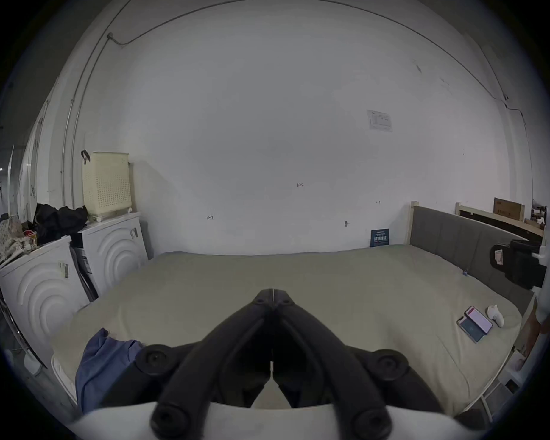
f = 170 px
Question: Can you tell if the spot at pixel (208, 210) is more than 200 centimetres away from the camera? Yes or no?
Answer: no

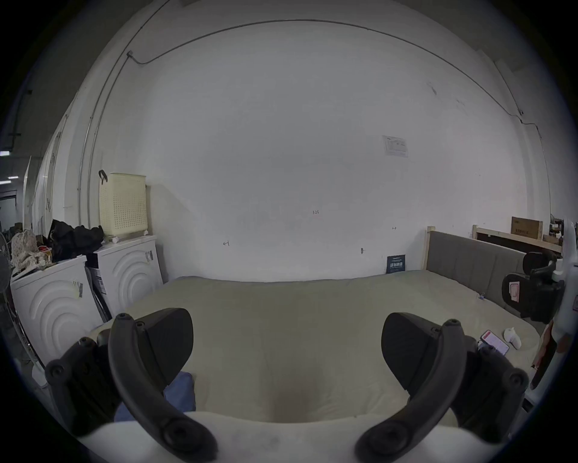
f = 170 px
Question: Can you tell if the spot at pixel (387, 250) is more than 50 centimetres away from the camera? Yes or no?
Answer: yes

